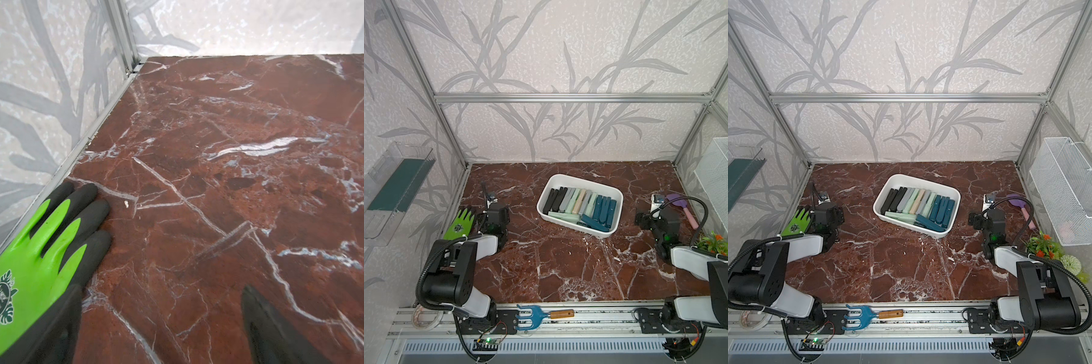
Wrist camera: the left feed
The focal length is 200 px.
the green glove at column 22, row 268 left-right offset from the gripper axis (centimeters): left by 12
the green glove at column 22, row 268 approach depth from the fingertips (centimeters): 7
